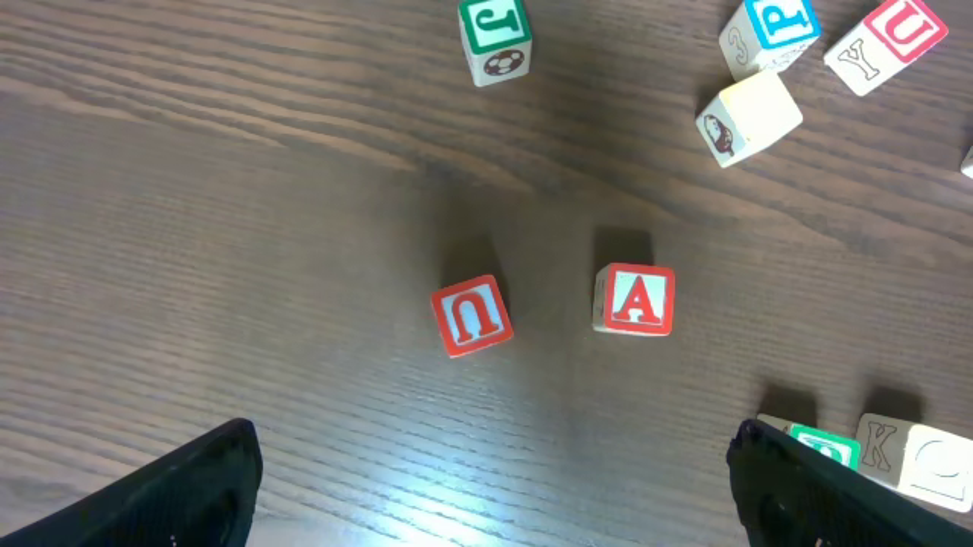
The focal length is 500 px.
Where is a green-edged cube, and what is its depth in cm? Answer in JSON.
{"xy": [849, 447], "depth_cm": 20.8}
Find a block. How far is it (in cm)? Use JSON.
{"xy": [467, 303], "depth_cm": 21.7}
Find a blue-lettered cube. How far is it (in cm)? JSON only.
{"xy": [771, 29], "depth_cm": 23.2}
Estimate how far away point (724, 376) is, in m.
0.241
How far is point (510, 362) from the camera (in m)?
0.244
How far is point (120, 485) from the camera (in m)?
0.068
